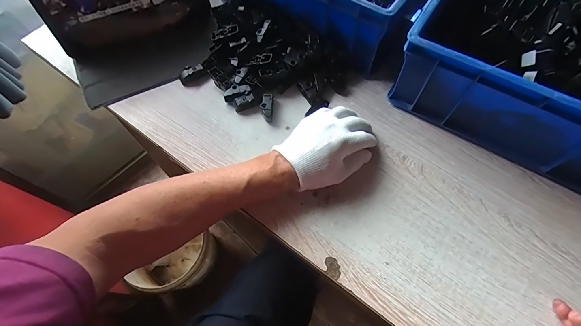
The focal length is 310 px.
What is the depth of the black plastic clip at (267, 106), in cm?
47.3
